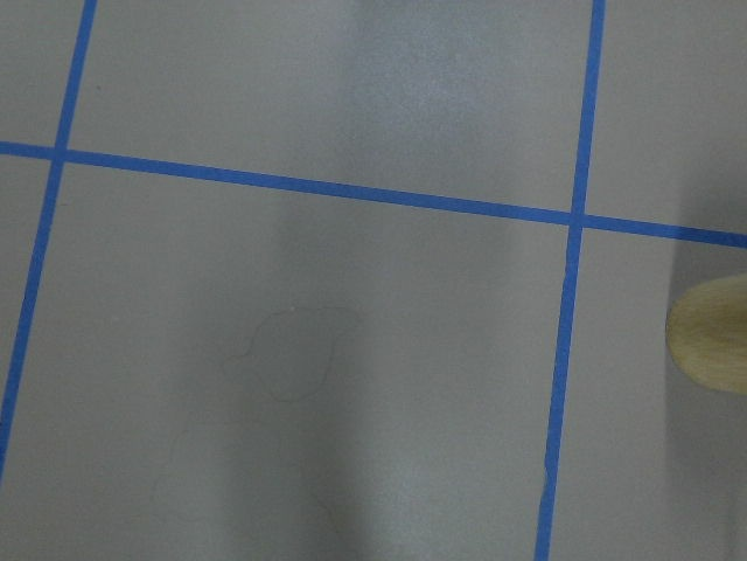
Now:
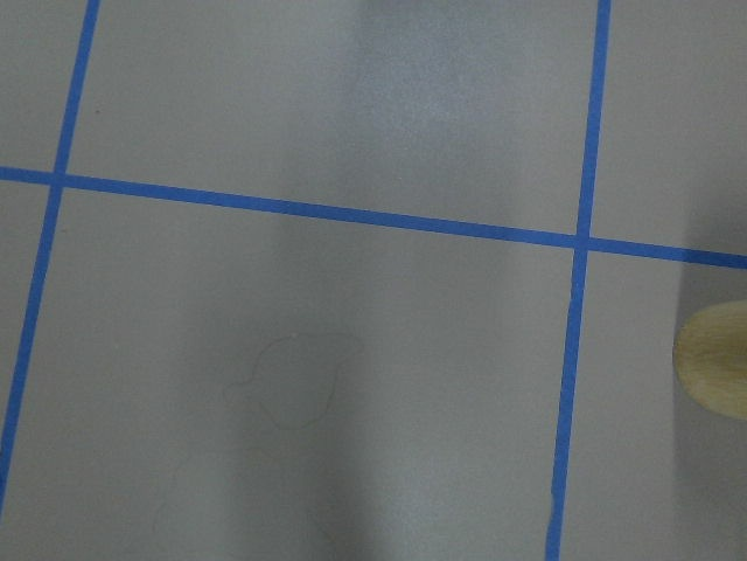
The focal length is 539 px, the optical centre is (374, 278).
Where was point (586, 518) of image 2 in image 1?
[579, 490]
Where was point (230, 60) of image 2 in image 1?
[230, 37]
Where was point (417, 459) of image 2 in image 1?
[412, 432]
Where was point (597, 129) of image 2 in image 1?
[592, 108]
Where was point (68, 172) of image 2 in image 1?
[69, 147]
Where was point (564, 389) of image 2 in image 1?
[558, 364]
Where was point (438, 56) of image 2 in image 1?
[436, 35]
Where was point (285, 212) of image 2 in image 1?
[284, 187]
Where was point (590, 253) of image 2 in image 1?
[584, 229]
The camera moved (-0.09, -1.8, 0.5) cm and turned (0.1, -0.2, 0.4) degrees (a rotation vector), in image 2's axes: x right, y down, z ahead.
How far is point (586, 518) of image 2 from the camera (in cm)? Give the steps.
Match in image 1: (579, 490)
Lens distortion: small
With the camera's turn undone = (579, 490) rotated by (-0.1, 0.2, -0.4) degrees = (583, 490)
Disparity in y = 490 - 518 = -28 px
Pixels from centre = 490 - 278 = 212 px
Depth = (focal length * move down - pixels from centre * move ahead) / disparity = (539 * (-1.8) - 212 * 0.5) / (-28) = (-970.2 - 106) / (-28) = -1076.2 / (-28) = 38.4 cm
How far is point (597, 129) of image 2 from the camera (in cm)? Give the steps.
Match in image 1: (592, 108)
Lens distortion: small
With the camera's turn undone = (592, 108) rotated by (-0.1, 0.2, -0.4) degrees = (593, 107)
Disparity in y = 107 - 129 = -22 px
Pixels from centre = 107 - 278 = -171 px
Depth = (focal length * move down - pixels from centre * move ahead) / disparity = (539 * (-1.8) - (-171) * 0.5) / (-22) = (-970.2 - (-85.5)) / (-22) = -884.7 / (-22) = 40.2 cm
